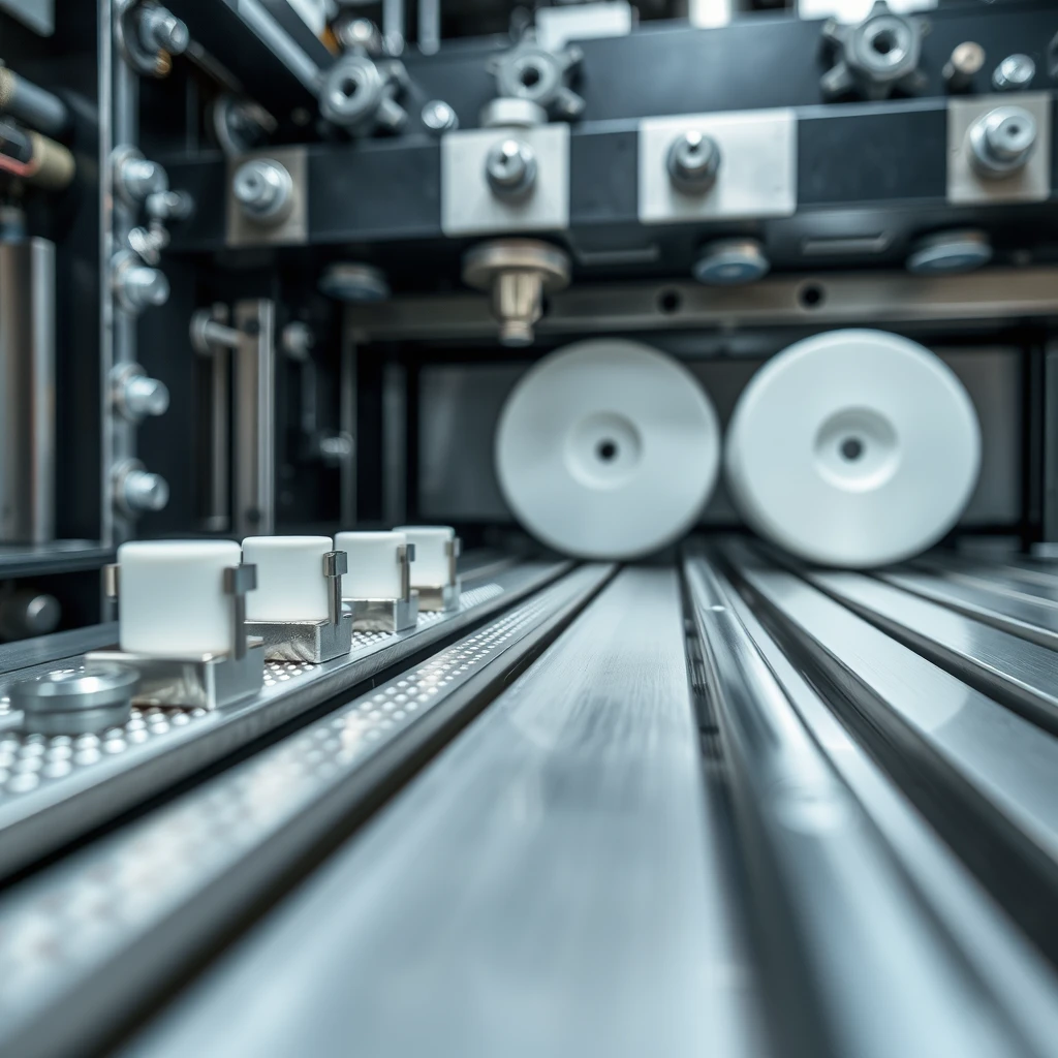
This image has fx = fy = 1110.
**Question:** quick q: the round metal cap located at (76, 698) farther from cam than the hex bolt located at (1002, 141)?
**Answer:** Nope.

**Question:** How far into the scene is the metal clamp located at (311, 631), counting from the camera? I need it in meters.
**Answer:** 0.297 meters.

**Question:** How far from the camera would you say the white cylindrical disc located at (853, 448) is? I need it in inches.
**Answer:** 22.4 inches.

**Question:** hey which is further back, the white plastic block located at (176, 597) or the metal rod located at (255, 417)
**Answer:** The metal rod.

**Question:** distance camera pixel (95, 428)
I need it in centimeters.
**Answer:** 49.1 centimeters.

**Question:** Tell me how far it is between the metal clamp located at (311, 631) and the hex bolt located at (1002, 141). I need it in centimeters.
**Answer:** 37.1 centimeters.

